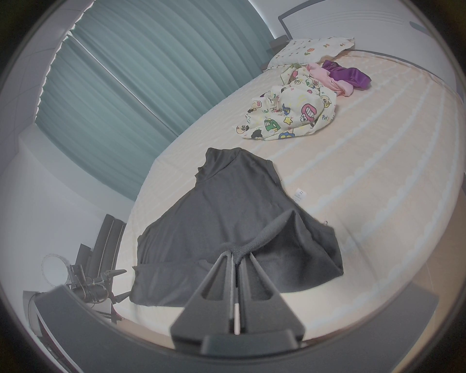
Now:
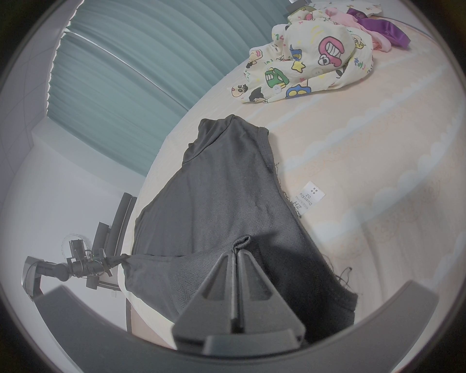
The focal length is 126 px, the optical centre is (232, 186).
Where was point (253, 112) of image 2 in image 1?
[255, 146]
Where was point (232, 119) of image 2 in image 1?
[239, 151]
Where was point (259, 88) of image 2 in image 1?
[259, 130]
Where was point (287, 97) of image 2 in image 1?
[279, 138]
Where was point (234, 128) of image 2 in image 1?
[243, 158]
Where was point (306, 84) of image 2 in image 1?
[292, 132]
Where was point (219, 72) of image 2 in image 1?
[207, 101]
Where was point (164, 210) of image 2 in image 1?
[181, 223]
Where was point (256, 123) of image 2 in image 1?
[259, 155]
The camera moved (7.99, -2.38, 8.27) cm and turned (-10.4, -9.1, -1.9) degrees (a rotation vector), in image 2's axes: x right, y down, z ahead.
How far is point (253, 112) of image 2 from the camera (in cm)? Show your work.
Same point in image 1: (255, 146)
Lens distortion: too large to triangulate
Estimated depth ≈ 22.3 cm
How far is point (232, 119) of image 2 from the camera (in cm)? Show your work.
Same point in image 1: (239, 151)
Lens distortion: too large to triangulate
Estimated depth ≈ 23.9 cm
